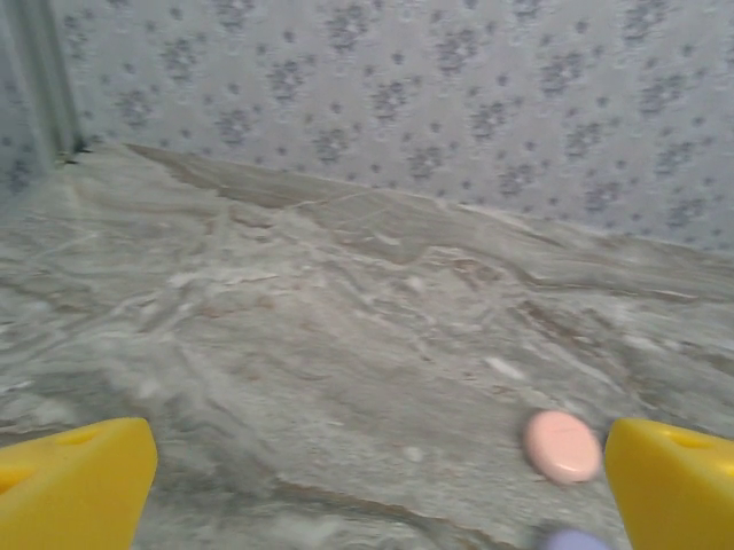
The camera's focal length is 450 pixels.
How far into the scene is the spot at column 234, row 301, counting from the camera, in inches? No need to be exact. 14 inches, roughly.
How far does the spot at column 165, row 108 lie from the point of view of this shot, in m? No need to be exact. About 0.52 metres.
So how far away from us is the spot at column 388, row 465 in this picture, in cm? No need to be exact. Around 28 centimetres.
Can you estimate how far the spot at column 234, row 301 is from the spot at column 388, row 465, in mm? 177 millimetres
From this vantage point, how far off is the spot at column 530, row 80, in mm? Estimated at 486 millimetres.
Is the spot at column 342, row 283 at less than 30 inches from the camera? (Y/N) Y
